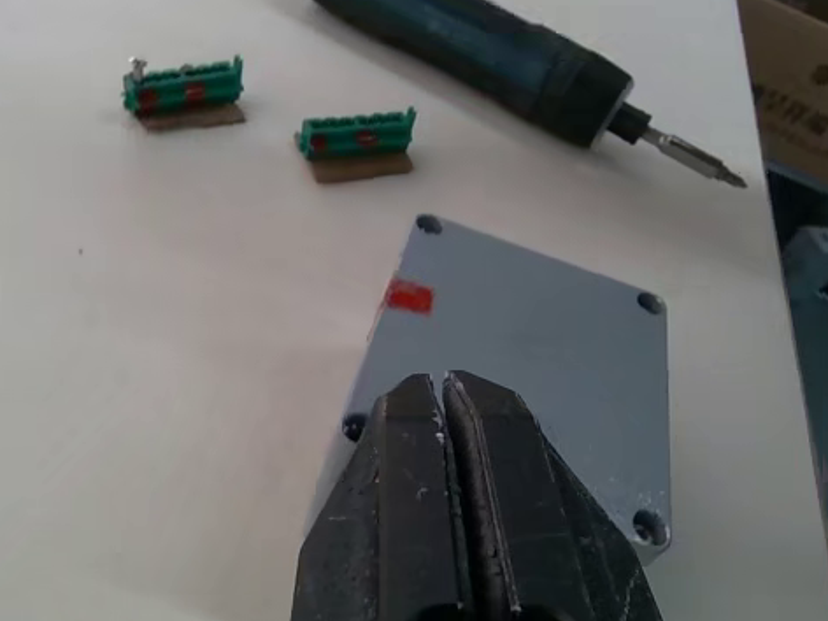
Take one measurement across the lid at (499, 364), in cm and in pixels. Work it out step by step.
Real span ≈ 7.5 cm
Edges: (375, 312), (669, 436)
Span in the image = √((669 - 375)² + (436 - 312)²) = 319 px
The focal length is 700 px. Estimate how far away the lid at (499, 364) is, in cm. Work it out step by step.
Depth = focal length · real span / span in the image = 700 · 7.5 / 319 = 16.5 cm
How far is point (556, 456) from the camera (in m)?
0.073
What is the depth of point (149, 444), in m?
0.190
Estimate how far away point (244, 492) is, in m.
0.188
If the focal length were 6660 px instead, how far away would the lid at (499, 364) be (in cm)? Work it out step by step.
Depth = focal length · real span / span in the image = 6660 · 7.5 / 319 = 156.6 cm
